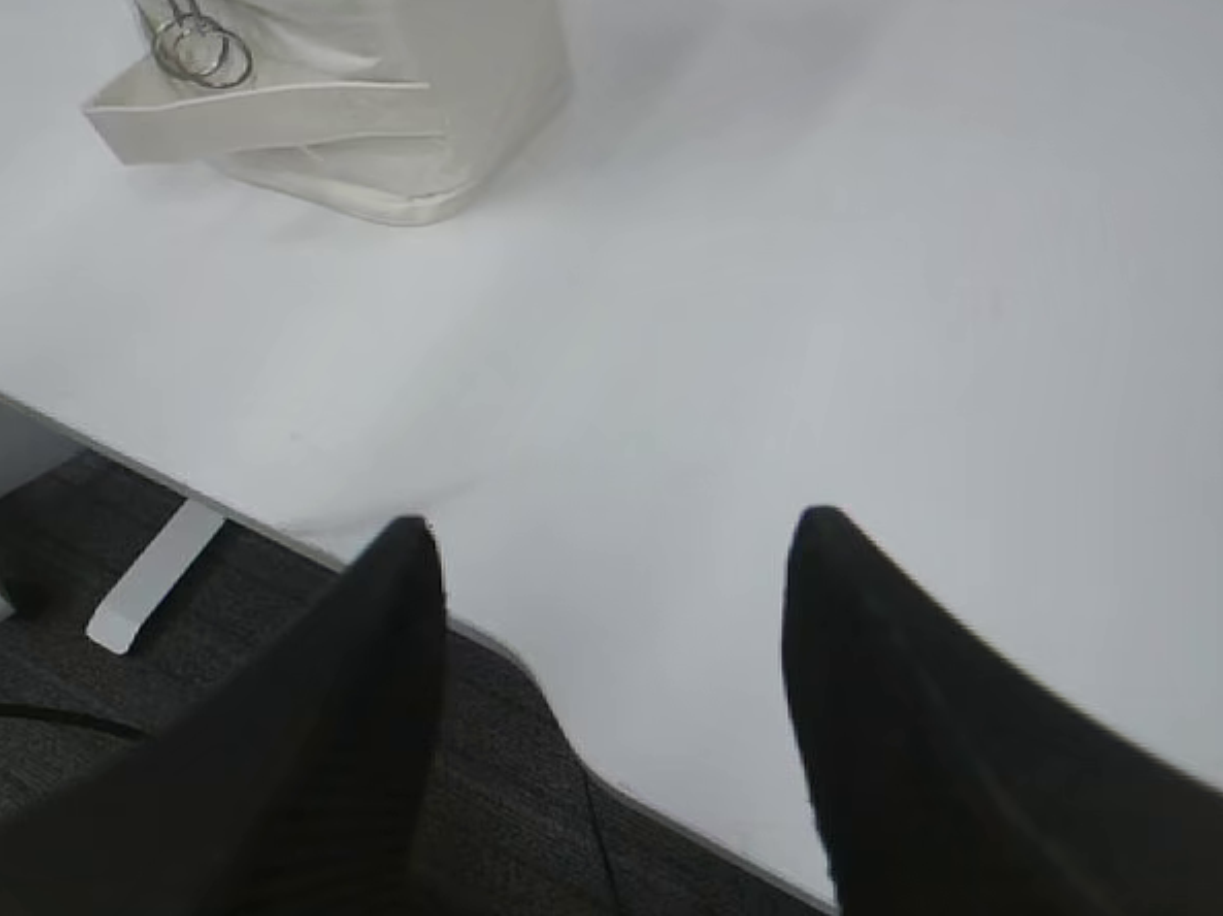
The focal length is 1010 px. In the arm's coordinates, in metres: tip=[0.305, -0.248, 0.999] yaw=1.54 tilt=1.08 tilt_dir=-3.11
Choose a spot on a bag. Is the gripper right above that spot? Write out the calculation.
Bag: at (335, 69)
Where the gripper would land: (694, 905)
Error right in the picture ≈ -0.120 m
Error up in the picture ≈ 0.289 m
Picture right, in the arm's axes = (cos(yaw), sin(yaw)) = (cos(1.54), sin(1.54)) = (0.031, 1.000)
Picture up, in the arm's axes = (-sin(yaw), cos(yaw)) = (-1.000, 0.031)
Move = error right × picture right + error up × picture up = -0.120 × (0.031, 1.000) + 0.289 × (-1.000, 0.031) = (-0.293, -0.111) m
Target = tip + move = (0.305, -0.248) + (-0.293, -0.111) = (0.012, -0.359) m
Length of the move = √((-0.293)² + (-0.111)²) = 0.313 m
Lined up (within 0.02 m)? 0.313 ≥ 0.02, so no
